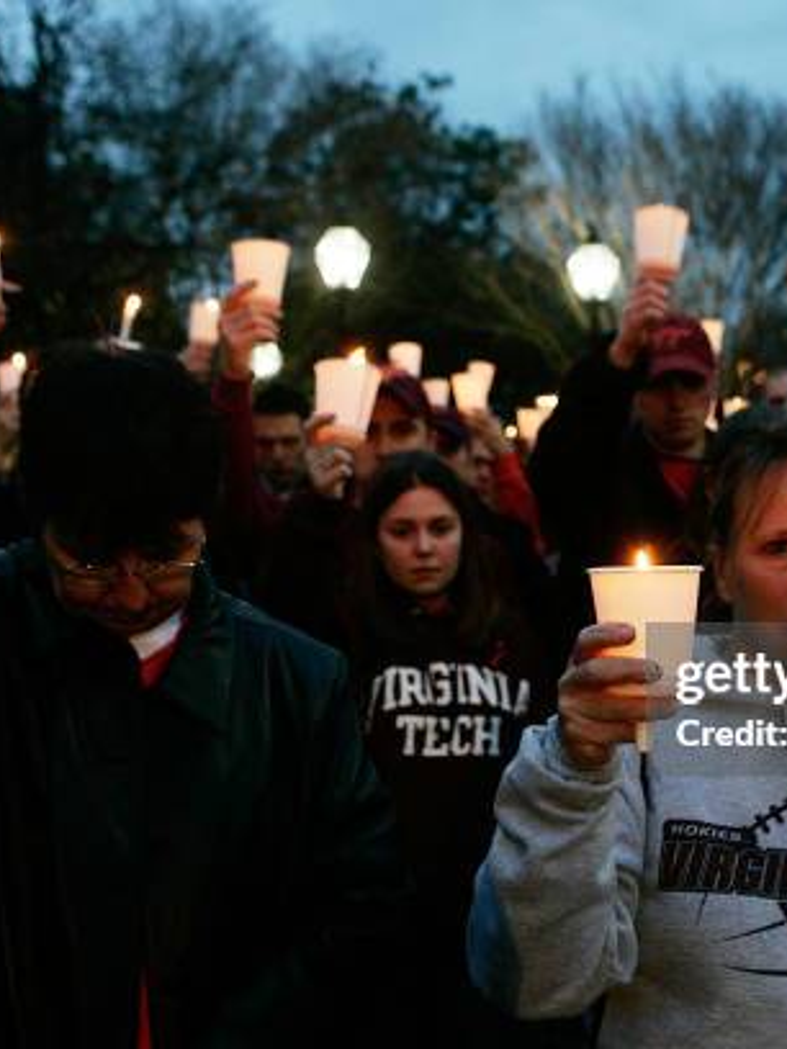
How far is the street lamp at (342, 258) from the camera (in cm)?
732.0
